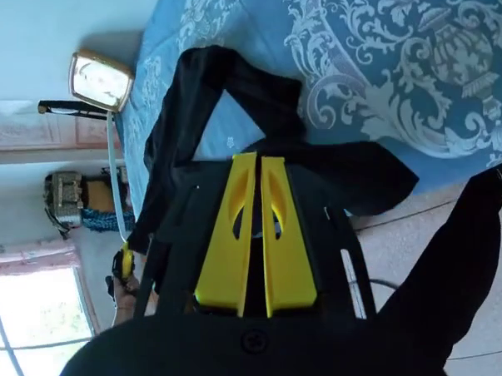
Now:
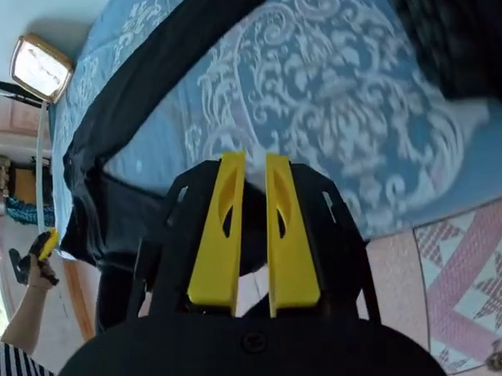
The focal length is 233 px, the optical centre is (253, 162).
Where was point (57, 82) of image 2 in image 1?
[120, 90]
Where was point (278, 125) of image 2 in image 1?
[387, 62]
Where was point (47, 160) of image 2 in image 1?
[120, 168]
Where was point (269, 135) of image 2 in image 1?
[379, 73]
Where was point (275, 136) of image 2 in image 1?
[387, 73]
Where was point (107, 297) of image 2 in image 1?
hidden
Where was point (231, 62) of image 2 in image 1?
[318, 16]
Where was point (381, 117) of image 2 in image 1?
[483, 38]
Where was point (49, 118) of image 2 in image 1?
[116, 127]
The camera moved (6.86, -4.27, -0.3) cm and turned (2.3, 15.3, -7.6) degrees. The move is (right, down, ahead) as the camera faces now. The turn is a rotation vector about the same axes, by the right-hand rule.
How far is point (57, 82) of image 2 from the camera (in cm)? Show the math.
Same point in image 1: (120, 90)
Lens distortion: too large to triangulate
Depth ≈ 93.0 cm
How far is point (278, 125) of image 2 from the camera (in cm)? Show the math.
Same point in image 1: (387, 62)
Lens distortion: too large to triangulate
Depth ≈ 26.4 cm
